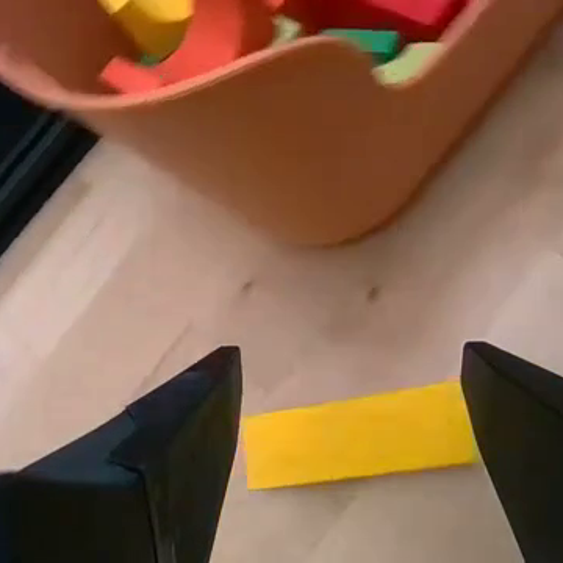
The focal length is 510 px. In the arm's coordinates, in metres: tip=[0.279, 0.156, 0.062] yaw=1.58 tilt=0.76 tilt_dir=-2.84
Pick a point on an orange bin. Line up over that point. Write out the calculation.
Orange bin: at (308, 146)
Where the gripper would land: (382, 410)
Offset right in the image ≈ -0.005 m
Offset up in the image ≈ 0.051 m
Image right, in the arm's axes = (cos(yaw), sin(yaw)) = (cos(1.58), sin(1.58)) = (-0.009, 1.000)
Image up, in the arm's axes = (-sin(yaw), cos(yaw)) = (-1.000, -0.009)
Move = offset right · image right + offset up · image up = -0.005 · (-0.009, 1.000) + 0.051 · (-1.000, -0.009) = (-0.051, -0.005) m
Goal = tip + move = (0.279, 0.156) + (-0.051, -0.005) = (0.228, 0.151) m
Length of the move = √((-0.051)² + (-0.005)²) = 0.051 m
Lined up to begin with (within 0.02 m)? 0.051 ≥ 0.02, so no
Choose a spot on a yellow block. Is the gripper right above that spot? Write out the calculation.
Yellow block: at (393, 432)
Where the gripper would land: (382, 410)
Offset right in the image ≈ 0.003 m
Offset up in the image ≈ -0.007 m
Image right, in the arm's axes = (cos(yaw), sin(yaw)) = (cos(1.58), sin(1.58)) = (-0.009, 1.000)
Image up, in the arm's axes = (-sin(yaw), cos(yaw)) = (-1.000, -0.009)
Move = offset right · image right + offset up · image up = 0.003 · (-0.009, 1.000) + (-0.007) · (-1.000, -0.009) = (0.007, 0.003) m
Goal = tip + move = (0.279, 0.156) + (0.007, 0.003) = (0.286, 0.159) m
Length of the move = √(0.007² + 0.003²) = 0.008 m
Lined up (within 0.02 m)? 0.008 < 0.02, so yes
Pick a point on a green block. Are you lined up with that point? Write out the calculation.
Green block: at (379, 44)
Where the gripper would land: (382, 410)
Offset right in the image ≈ 0.009 m
Offset up in the image ≈ 0.125 m
Image right, in the arm's axes = (cos(yaw), sin(yaw)) = (cos(1.58), sin(1.58)) = (-0.009, 1.000)
Image up, in the arm's axes = (-sin(yaw), cos(yaw)) = (-1.000, -0.009)
Move = offset right · image right + offset up · image up = 0.009 · (-0.009, 1.000) + 0.125 · (-1.000, -0.009) = (-0.125, 0.008) m
Goal = tip + move = (0.279, 0.156) + (-0.125, 0.008) = (0.154, 0.164) m
Length of the move = √((-0.125)² + 0.008²) = 0.125 m
Lined up (within 0.02 m)? 0.125 ≥ 0.02, so no
